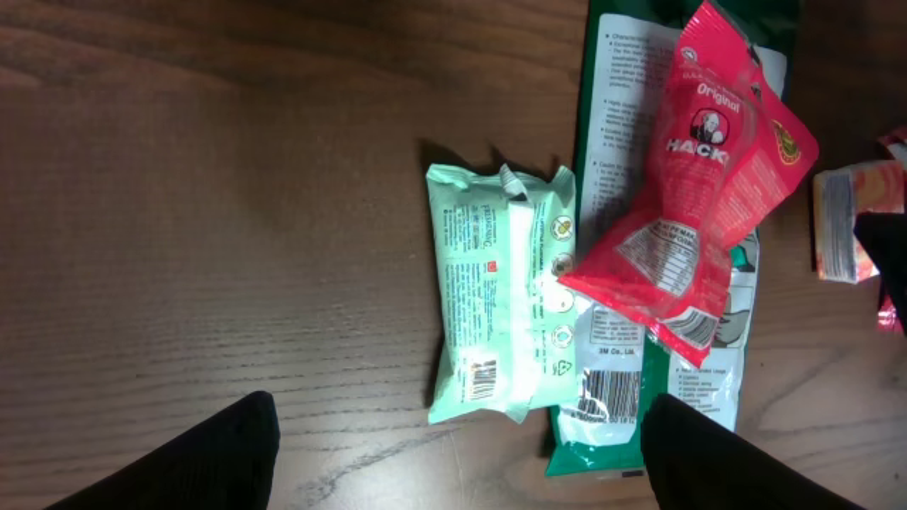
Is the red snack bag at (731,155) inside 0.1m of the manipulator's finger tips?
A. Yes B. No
B.
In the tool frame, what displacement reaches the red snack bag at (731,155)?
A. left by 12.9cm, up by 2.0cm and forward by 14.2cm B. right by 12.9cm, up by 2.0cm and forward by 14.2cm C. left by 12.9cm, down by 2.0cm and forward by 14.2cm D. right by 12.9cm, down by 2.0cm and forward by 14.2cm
B.
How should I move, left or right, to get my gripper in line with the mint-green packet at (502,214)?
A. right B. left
A.
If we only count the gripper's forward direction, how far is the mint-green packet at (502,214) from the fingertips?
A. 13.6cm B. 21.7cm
A.
